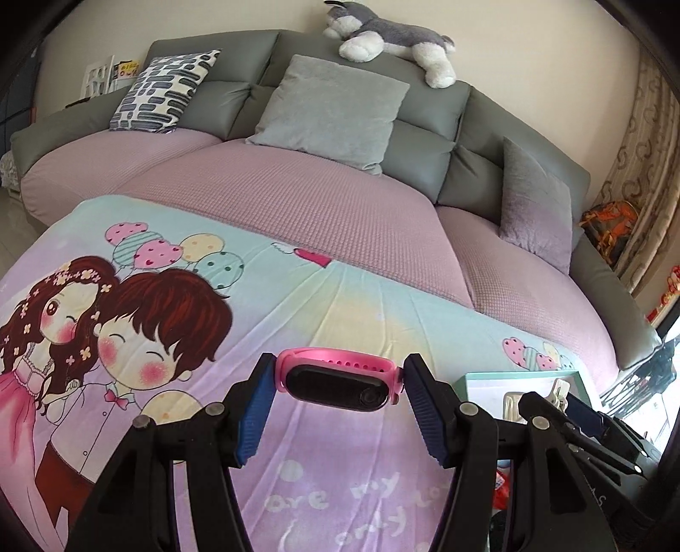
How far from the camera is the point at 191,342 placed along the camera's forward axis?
20.4 centimetres

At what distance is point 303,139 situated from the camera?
624mm

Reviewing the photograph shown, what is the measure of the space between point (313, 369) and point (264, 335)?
147 mm

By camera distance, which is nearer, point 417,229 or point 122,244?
point 122,244

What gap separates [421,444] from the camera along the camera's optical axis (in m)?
0.201

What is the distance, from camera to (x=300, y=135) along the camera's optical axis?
0.619 metres

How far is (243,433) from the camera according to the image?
0.066 m

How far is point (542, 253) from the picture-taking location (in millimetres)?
693

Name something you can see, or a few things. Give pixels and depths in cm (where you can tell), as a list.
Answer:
- pink watch (340, 375): 10.2 cm
- clip (557, 392)
- cartoon-print blanket (213, 263): 27.6 cm

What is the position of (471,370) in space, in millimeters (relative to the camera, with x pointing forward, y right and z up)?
(276, 159, -94)

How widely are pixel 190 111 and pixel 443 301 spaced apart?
103.2 cm

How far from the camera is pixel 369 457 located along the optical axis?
0.183m

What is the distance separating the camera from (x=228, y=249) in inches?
11.92

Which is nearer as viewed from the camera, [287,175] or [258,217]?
[258,217]

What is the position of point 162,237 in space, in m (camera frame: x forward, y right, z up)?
(0.277, -0.228, 0.071)

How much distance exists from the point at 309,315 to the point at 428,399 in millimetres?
195

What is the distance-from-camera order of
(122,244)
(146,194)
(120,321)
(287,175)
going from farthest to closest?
(287,175), (146,194), (122,244), (120,321)

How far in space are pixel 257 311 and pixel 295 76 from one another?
77.4 cm
